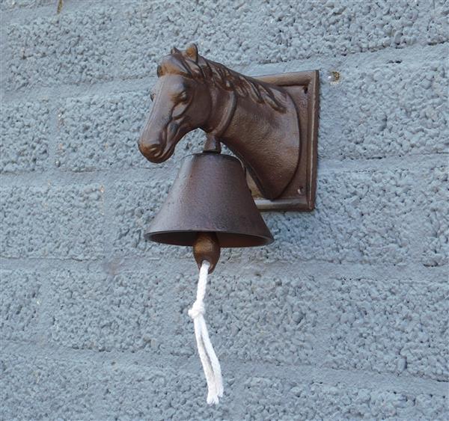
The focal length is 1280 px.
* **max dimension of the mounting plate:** 5in
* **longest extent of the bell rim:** 4in
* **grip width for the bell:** 4in
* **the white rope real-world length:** 4in
